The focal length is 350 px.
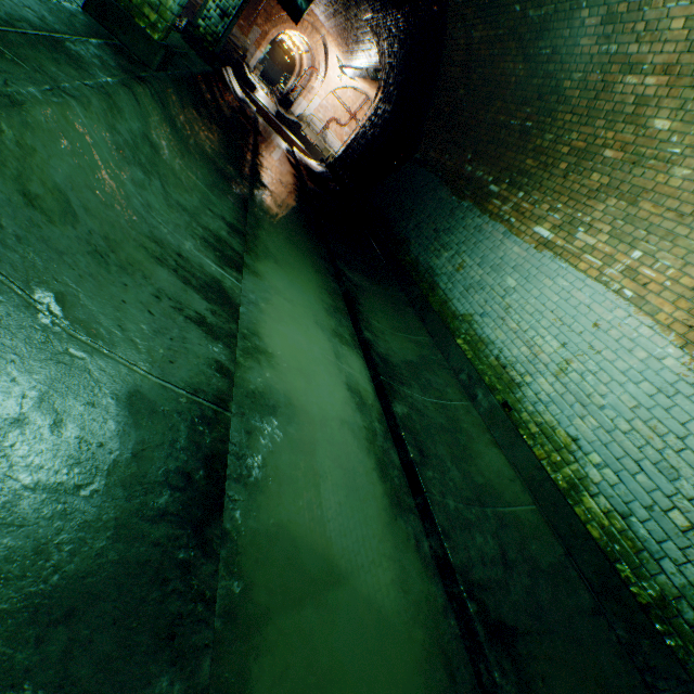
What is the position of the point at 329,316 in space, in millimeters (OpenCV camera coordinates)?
(-205, -354, 3971)

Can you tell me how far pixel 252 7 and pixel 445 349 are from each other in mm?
26813

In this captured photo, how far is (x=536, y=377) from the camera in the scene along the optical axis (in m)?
3.92

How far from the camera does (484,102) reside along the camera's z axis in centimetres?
681

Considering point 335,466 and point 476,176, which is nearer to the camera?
point 335,466

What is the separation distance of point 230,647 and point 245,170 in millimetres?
5412

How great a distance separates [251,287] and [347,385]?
120cm

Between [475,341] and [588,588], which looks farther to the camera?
[475,341]

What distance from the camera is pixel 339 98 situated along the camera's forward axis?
24.3 m

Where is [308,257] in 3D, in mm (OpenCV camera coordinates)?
(-550, -1278, 4957)

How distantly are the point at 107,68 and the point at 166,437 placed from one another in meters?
2.86

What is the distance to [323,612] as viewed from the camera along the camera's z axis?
4.85 feet

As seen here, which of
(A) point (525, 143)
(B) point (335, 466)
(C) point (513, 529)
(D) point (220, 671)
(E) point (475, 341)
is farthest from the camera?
(A) point (525, 143)

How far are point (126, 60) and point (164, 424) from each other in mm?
3479

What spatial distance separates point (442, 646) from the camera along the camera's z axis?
185 centimetres

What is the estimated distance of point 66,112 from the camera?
5.62 feet

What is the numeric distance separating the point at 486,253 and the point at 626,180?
1.79 m

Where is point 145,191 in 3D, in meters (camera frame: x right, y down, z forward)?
(-1.30, -1.00, 2.24)

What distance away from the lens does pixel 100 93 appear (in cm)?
212

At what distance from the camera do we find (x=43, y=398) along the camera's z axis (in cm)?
104

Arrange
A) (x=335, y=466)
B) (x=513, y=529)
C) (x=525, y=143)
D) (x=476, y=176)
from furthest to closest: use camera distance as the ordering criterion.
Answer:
(x=476, y=176)
(x=525, y=143)
(x=513, y=529)
(x=335, y=466)

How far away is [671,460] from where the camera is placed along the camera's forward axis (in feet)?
9.24

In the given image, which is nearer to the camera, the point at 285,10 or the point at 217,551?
the point at 217,551
